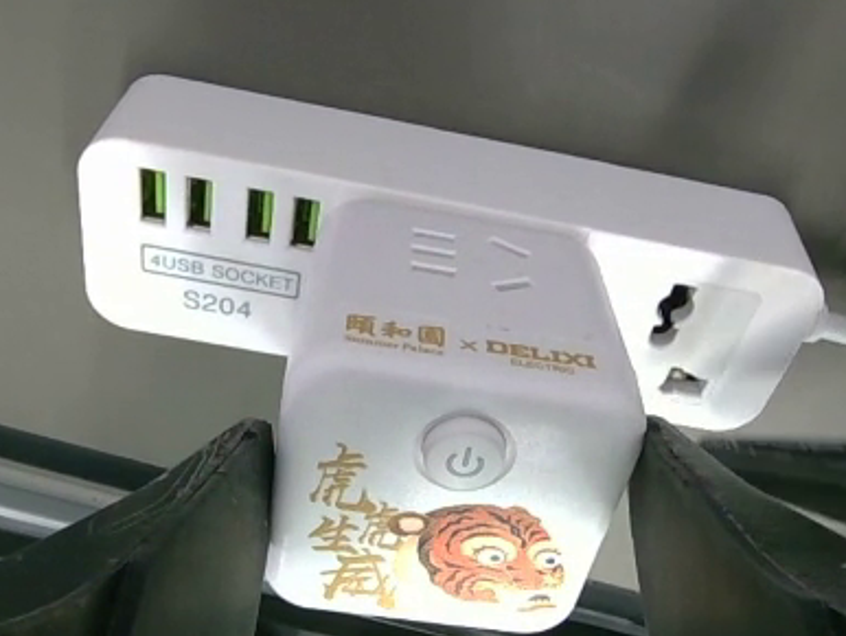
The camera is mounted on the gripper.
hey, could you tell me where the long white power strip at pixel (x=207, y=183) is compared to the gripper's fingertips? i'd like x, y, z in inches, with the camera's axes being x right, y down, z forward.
(-2.0, -1.9, 1.0)

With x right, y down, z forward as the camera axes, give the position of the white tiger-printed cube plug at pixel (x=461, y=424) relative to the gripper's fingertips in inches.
(0.1, -0.2, -0.8)

